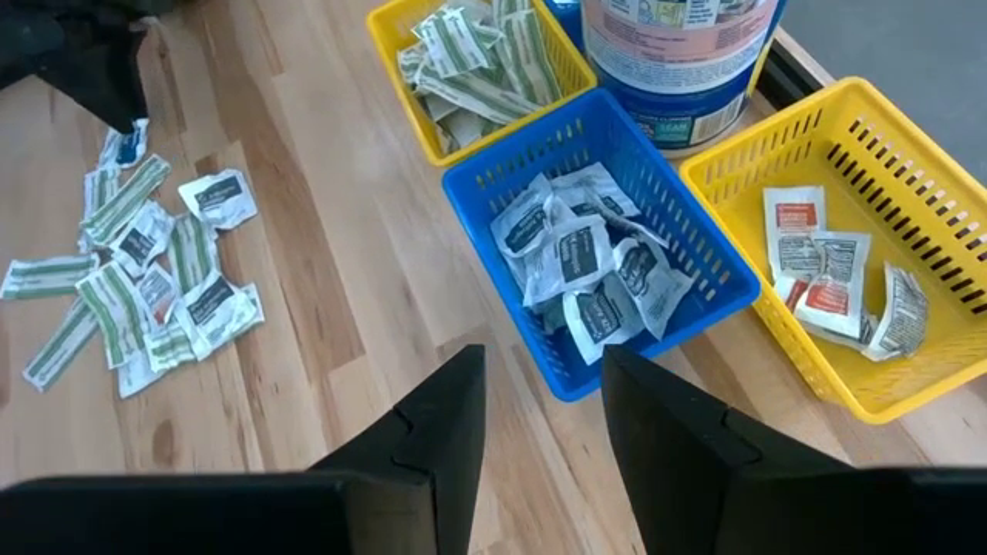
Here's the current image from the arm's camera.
Is the right half of the image free of the green-and-white strip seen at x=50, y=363?
Options: no | yes
yes
In a nearest-first ordering of the green-and-white strip and the white packet seen at x=899, y=336 by distance from the camera, would placing the white packet seen at x=899, y=336 second be wrong or correct?
Options: wrong | correct
wrong
Knock the green-and-white strip into the white packet seen at x=899, y=336: which way does the white packet seen at x=899, y=336 go on camera, left or right?
Options: left | right
right
Which half of the photo would you search to find the yellow bin seen at x=841, y=144, right or left?
Options: right | left
right
If this photo were printed and then turned round through a half circle, which side would the yellow bin seen at x=841, y=144 be on, left or right?
Options: right | left
left
